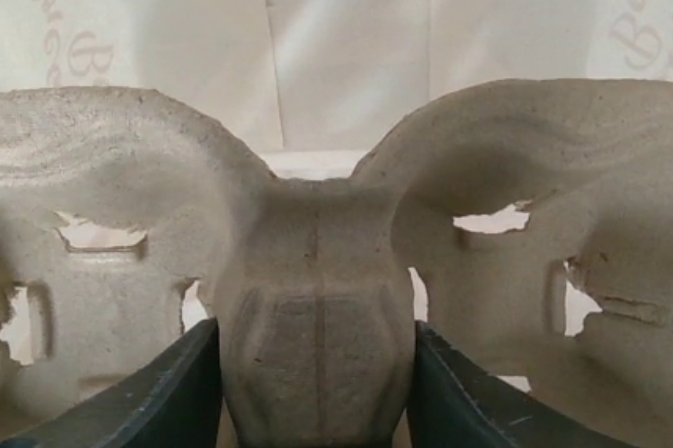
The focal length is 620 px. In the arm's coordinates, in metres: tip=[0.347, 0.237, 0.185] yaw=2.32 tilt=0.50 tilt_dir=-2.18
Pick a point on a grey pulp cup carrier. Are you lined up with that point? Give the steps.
Grey pulp cup carrier: pixel (320, 346)
Spot straight below the gripper: (312, 325)
Error right in the picture ≈ 0.006 m
Error up in the picture ≈ 0.017 m (measured parallel to the ground, though from here the point appears below the landing spot)
Picture right, in the arm's axes = (cos(yaw), sin(yaw)) = (cos(2.32), sin(2.32)) = (-0.681, 0.732)
Picture up, in the arm's axes = (-sin(yaw), cos(yaw)) = (-0.732, -0.681)
Move = error right × picture right + error up × picture up = 0.006 × (-0.681, 0.732) + 0.017 × (-0.732, -0.681) = (-0.017, -0.007) m
New position = tip + move = (0.347, 0.237) + (-0.017, -0.007) = (0.330, 0.230) m
Length of the move = √((-0.017)² + (-0.007)²) = 0.018 m
Lined up (within 0.02 m)? 0.018 < 0.02, so yes
